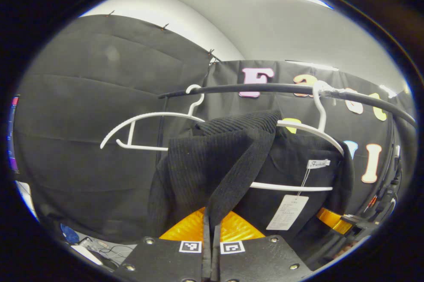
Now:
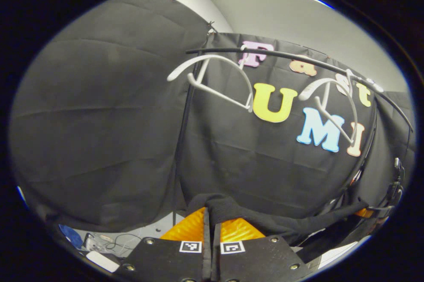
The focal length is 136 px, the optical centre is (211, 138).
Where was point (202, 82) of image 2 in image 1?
[202, 118]
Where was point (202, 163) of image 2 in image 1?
hidden
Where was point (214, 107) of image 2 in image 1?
hidden
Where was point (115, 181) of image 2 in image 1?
[118, 203]
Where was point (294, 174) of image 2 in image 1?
hidden
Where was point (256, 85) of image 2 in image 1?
hidden
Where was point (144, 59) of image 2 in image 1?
[142, 99]
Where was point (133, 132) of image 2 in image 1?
[135, 164]
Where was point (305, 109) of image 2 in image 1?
hidden
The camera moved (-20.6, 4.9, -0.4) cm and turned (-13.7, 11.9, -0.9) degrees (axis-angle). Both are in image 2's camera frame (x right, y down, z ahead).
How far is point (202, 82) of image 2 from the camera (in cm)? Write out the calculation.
Same point in image 1: (202, 118)
Lens distortion: too large to triangulate
Depth by eye ≈ 102.0 cm
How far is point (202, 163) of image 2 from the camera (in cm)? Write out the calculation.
Same point in image 1: hidden, so can't triangulate
Depth by eye ≈ 99.4 cm
